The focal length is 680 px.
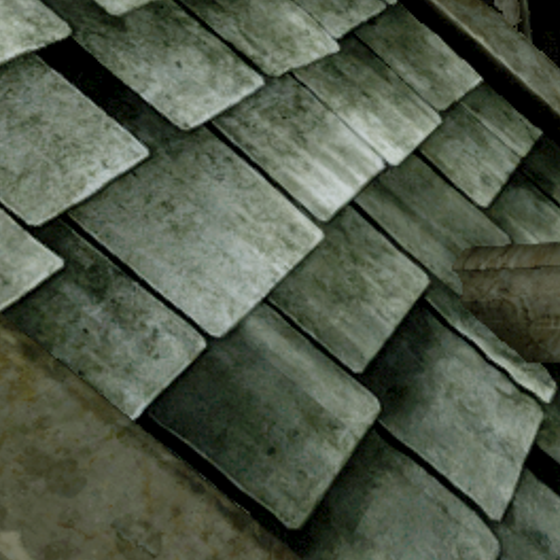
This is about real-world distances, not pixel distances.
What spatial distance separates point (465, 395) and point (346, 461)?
73 centimetres

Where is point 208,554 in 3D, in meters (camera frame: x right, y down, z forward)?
(-0.21, 0.81, 1.88)

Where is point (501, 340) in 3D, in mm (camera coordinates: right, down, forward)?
(1064, 305, 3207)

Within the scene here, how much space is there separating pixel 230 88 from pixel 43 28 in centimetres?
82

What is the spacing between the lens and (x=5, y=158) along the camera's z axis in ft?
8.74

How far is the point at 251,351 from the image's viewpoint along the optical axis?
2.58 meters

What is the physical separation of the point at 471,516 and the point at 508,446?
1.41 feet

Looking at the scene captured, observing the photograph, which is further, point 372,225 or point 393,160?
point 393,160

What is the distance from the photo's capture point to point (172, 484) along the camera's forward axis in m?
1.98

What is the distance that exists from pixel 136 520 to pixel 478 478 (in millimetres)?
1440

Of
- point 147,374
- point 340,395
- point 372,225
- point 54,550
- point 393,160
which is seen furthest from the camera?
point 393,160

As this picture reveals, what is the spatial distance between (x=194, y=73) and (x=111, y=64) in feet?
1.27

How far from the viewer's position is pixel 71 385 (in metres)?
2.07

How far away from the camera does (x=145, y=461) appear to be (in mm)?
1997

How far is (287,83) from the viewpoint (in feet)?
12.1

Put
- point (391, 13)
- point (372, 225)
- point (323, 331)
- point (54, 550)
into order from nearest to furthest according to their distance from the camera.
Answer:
point (54, 550)
point (323, 331)
point (372, 225)
point (391, 13)

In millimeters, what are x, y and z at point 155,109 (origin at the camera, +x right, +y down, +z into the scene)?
(-518, -682, 3155)

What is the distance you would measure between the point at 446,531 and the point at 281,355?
93 centimetres

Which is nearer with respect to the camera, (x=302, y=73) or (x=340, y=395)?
(x=340, y=395)

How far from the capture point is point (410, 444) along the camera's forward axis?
8.54ft

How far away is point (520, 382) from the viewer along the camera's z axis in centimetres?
309

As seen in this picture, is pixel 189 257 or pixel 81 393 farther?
pixel 189 257

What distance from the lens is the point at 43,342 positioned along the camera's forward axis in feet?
7.41
